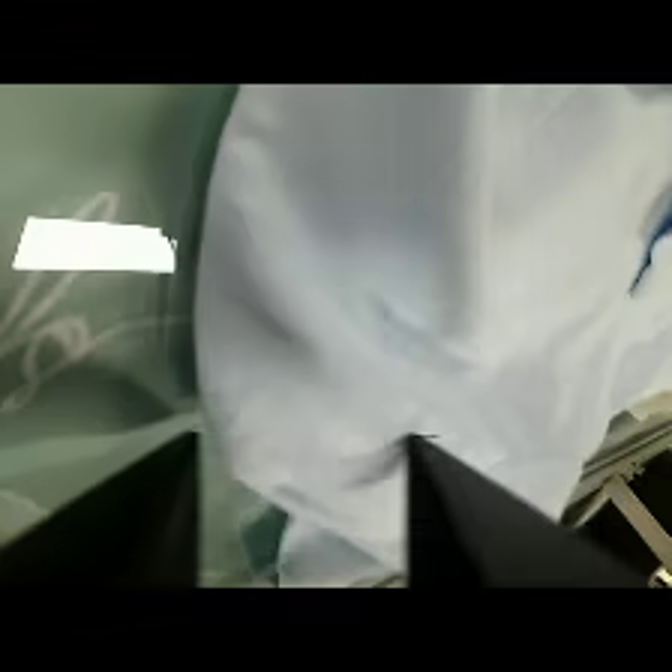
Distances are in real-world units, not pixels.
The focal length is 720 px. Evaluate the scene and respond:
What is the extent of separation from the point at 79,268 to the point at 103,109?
3.0 cm

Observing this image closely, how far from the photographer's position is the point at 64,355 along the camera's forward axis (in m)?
0.141

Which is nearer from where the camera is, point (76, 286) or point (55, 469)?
point (76, 286)

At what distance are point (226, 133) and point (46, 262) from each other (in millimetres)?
39

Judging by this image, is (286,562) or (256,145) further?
(286,562)

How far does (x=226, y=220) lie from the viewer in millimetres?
141

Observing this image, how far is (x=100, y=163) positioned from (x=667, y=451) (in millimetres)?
731

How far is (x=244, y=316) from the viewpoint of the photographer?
16.1 cm

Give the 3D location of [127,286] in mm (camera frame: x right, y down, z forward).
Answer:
(-36, -12, 139)

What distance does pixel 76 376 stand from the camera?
0.147 metres

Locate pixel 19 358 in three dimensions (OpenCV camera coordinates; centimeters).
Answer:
(-5.5, 0.2, 13.5)

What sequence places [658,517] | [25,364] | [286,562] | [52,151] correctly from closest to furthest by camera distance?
[52,151]
[25,364]
[286,562]
[658,517]

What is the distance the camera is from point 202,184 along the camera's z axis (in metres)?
0.133

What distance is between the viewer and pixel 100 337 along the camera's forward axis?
0.471 ft

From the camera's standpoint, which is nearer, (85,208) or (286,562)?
(85,208)

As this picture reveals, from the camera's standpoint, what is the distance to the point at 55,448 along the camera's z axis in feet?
0.521

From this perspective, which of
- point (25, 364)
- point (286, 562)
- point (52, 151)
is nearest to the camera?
point (52, 151)

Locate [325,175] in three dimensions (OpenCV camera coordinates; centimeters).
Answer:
(0.3, -3.6, 14.9)

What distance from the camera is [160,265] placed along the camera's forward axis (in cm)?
14.0

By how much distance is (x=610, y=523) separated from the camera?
661 millimetres

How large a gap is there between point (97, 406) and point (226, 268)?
0.042 metres

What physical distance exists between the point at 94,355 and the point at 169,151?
0.046 m

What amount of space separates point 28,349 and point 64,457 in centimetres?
3.7
